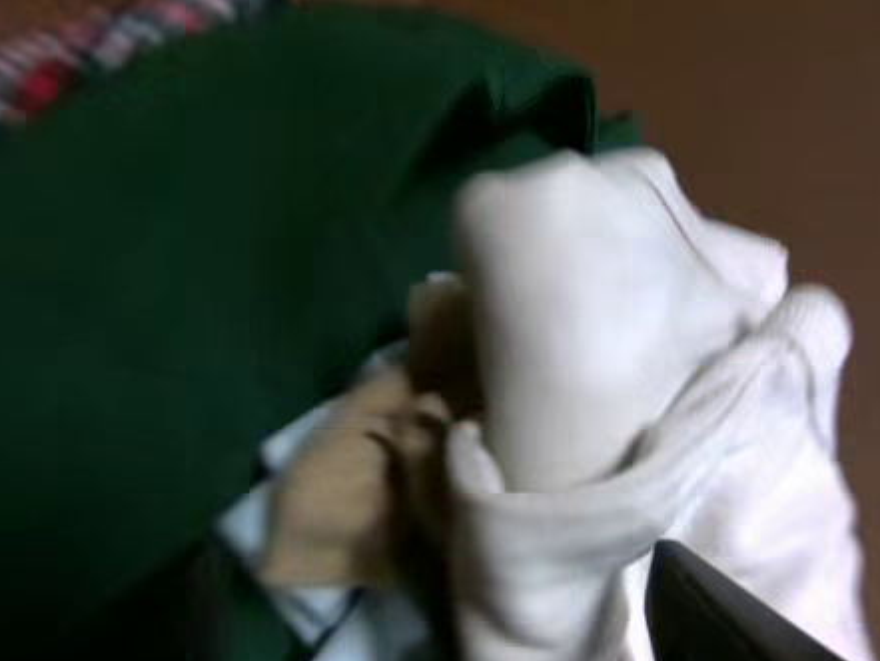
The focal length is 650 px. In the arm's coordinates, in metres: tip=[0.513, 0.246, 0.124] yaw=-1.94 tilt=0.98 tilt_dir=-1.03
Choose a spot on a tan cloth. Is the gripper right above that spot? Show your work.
Tan cloth: at (358, 510)
Going straight down, the gripper lands at: (398, 569)
Offset right in the picture ≈ -0.006 m
Offset up in the picture ≈ 0.008 m
Picture right, in the arm's axes = (cos(yaw), sin(yaw)) = (cos(-1.94), sin(-1.94)) = (-0.361, -0.933)
Picture up, in the arm's axes = (-sin(yaw), cos(yaw)) = (0.933, -0.361)
Move = offset right · picture right + offset up · picture up = -0.006 · (-0.361, -0.933) + 0.008 · (0.933, -0.361) = (0.010, 0.003) m
Goal = tip + move = (0.513, 0.246) + (0.010, 0.003) = (0.523, 0.249) m
Distance to move = √(0.010² + 0.003²) = 0.010 m
Lined up (within 0.02 m)? 0.010 < 0.02, so yes
